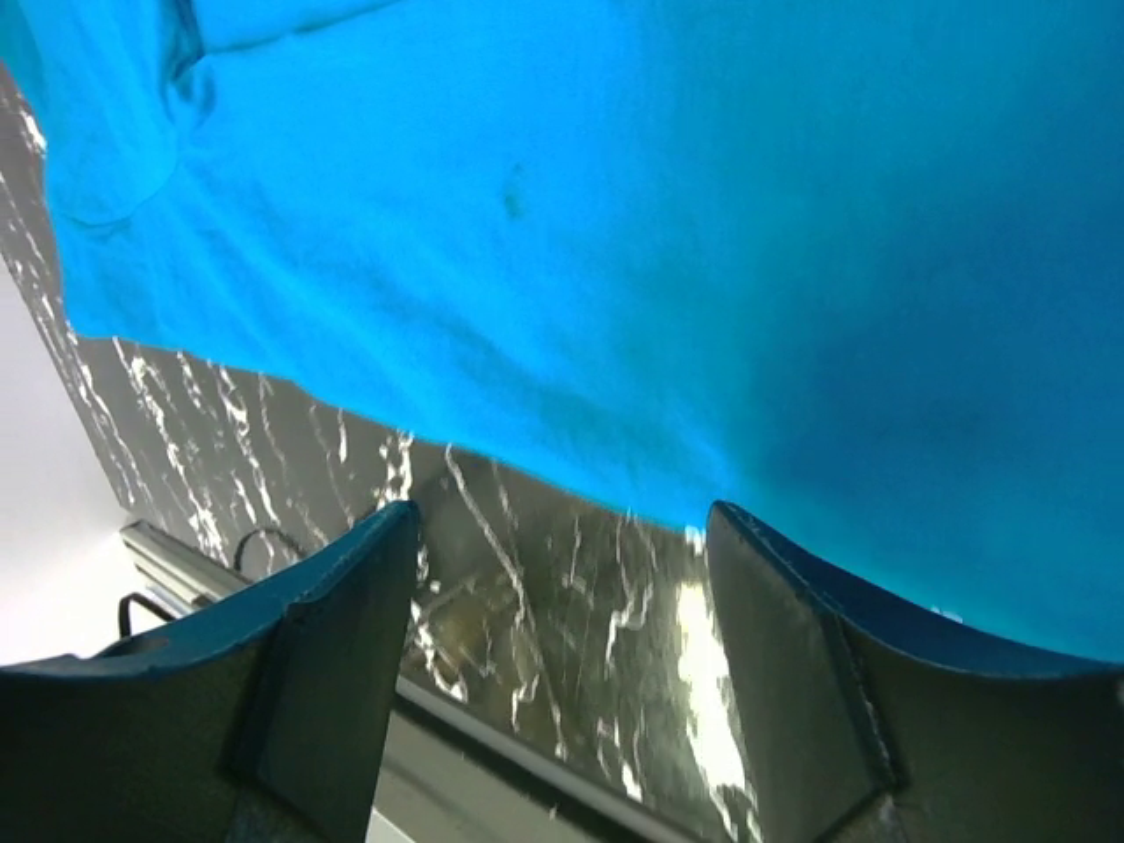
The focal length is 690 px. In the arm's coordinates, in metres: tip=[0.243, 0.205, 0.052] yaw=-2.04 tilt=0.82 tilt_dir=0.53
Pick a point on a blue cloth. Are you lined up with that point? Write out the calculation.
Blue cloth: at (775, 255)
Going straight down, the gripper lands at: (657, 458)
Gap right in the picture ≈ 0.026 m
Gap up in the picture ≈ 0.053 m
Picture right, in the arm's axes = (cos(yaw), sin(yaw)) = (cos(-2.04), sin(-2.04)) = (-0.452, -0.892)
Picture up, in the arm's axes = (-sin(yaw), cos(yaw)) = (0.892, -0.452)
Move = gap right × picture right + gap up × picture up = 0.026 × (-0.452, -0.892) + 0.053 × (0.892, -0.452) = (0.036, -0.047) m
New position = tip + move = (0.243, 0.205) + (0.036, -0.047) = (0.279, 0.158) m
Distance to move = √(0.036² + (-0.047)²) = 0.059 m
Lined up (within 0.02 m)? 0.059 ≥ 0.02, so no
